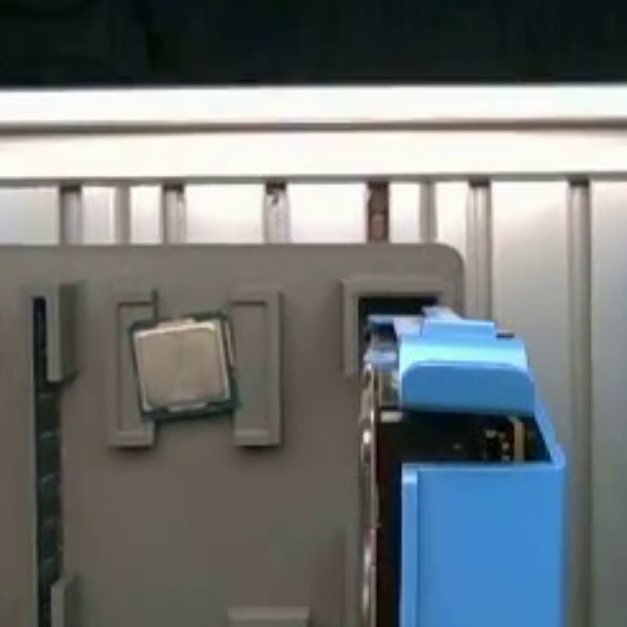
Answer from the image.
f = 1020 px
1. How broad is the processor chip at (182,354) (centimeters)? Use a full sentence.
The processor chip at (182,354) is roughly 4 centimeters across.
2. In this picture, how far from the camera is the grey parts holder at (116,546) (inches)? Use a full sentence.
The estimated depth of the grey parts holder at (116,546) from the camera is 15 inches.
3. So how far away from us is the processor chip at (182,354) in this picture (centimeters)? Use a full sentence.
In this image, the depth of the processor chip at (182,354) is roughly 38 centimeters.
